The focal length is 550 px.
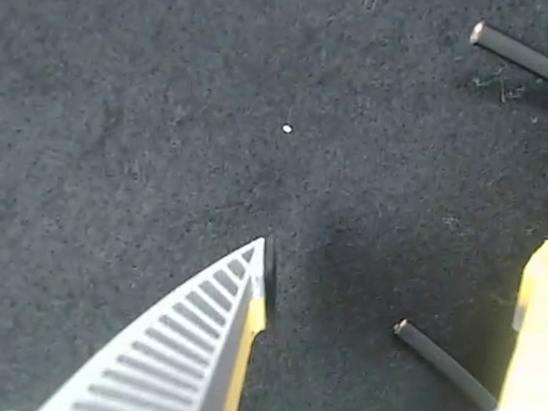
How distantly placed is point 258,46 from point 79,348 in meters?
0.093

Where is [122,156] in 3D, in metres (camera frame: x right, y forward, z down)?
(-0.040, 0.147, -0.013)

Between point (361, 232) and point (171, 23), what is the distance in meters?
0.074

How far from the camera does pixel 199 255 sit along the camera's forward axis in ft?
0.491

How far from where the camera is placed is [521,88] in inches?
5.54

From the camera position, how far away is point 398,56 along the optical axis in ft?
0.461

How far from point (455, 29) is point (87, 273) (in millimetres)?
116

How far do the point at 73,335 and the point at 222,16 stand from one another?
0.306 ft

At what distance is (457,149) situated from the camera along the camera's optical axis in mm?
143

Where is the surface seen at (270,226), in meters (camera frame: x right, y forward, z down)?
(-0.001, 0.148, 0.005)

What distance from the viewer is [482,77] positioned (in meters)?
0.141

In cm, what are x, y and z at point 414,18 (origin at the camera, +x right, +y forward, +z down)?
(3.6, 13.9, -4.8)

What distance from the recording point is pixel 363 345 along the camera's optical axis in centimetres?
15.1

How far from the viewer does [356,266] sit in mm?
149

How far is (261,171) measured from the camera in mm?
146

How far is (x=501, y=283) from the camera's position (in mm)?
148
